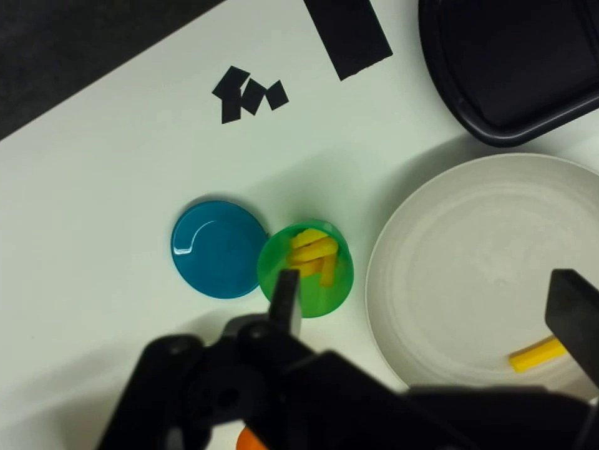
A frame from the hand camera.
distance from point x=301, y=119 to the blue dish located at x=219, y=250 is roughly 15.0 cm
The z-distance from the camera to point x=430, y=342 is 43.3 cm.
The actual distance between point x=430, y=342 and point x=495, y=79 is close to 24.5 cm.
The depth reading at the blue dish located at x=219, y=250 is 45.2 cm.
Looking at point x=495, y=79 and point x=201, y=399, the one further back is point x=495, y=79.
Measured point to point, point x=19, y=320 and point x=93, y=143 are 22.0 cm apart.
